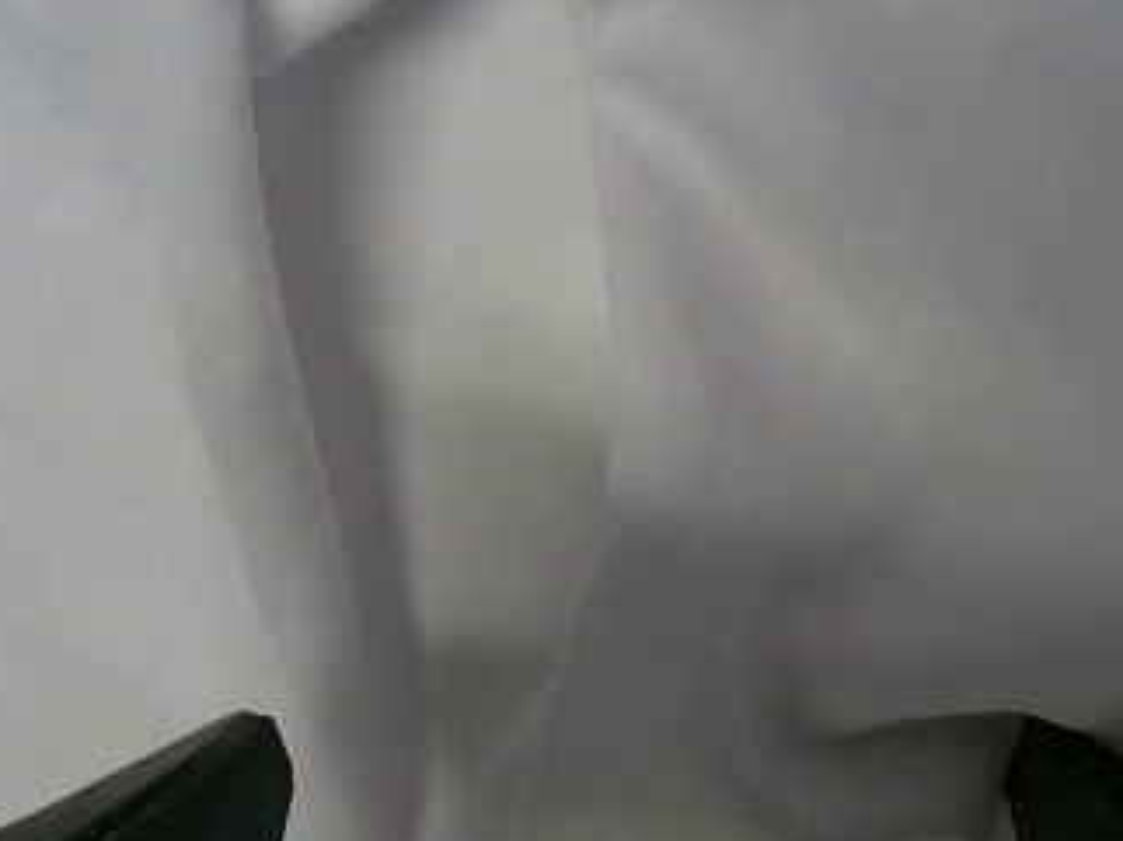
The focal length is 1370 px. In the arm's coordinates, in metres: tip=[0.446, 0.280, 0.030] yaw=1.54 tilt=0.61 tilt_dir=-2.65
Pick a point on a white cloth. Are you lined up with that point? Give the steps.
White cloth: at (1110, 179)
Spot straight below the gripper: (691, 701)
Gap right in the image ~ 0.041 m
Gap up in the image ~ 0.060 m
Image right, in the arm's axes = (cos(yaw), sin(yaw)) = (cos(1.54), sin(1.54)) = (0.031, 1.000)
Image up, in the arm's axes = (-sin(yaw), cos(yaw)) = (-1.000, 0.031)
Move = gap right * image right + gap up * image up = 0.041 * (0.031, 1.000) + 0.060 * (-1.000, 0.031) = (-0.059, 0.043) m
Target = tip + move = (0.446, 0.280) + (-0.059, 0.043) = (0.387, 0.323) m
Distance to move = sqrt((-0.059)**2 + 0.043**2) = 0.073 m
Lined up (within 0.02 m)? 0.073 >= 0.02, so no
